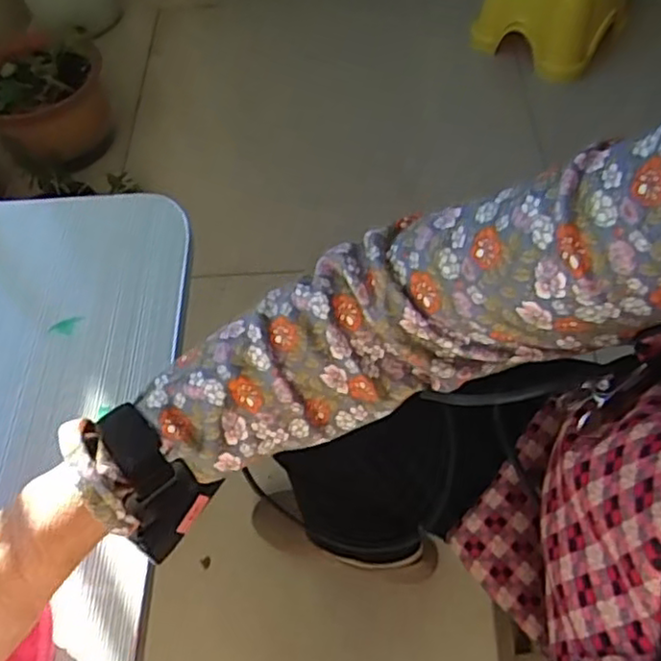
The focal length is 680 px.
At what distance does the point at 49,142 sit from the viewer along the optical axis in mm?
1249

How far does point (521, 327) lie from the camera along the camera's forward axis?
1.012ft

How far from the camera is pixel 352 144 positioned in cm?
201.8

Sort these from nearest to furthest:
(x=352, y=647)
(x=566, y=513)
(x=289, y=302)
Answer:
(x=566, y=513), (x=289, y=302), (x=352, y=647)

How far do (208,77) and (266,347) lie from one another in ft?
5.11

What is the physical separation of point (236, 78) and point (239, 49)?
0.08 metres

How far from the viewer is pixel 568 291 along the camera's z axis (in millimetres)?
285

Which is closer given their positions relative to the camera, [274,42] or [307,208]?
[274,42]

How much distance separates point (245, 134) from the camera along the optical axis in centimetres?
187.2

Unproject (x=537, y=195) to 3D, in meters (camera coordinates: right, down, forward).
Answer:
(0.090, -0.059, 0.292)

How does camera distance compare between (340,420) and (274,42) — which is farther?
(274,42)

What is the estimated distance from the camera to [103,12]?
62.88 inches

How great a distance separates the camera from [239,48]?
1.70 meters

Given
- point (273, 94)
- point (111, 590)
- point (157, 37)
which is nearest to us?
point (111, 590)

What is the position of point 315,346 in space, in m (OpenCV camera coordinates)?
(-0.008, 0.008, 0.345)

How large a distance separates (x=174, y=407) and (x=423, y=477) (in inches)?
9.12

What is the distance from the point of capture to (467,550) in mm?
471

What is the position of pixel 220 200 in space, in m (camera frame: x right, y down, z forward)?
(-0.317, -0.376, 1.926)

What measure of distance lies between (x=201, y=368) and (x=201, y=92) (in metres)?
1.56

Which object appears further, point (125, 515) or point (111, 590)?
point (111, 590)

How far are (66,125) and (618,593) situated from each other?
1.23 meters

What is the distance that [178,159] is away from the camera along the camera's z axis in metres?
1.83

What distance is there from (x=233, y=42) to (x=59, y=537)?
160.0cm
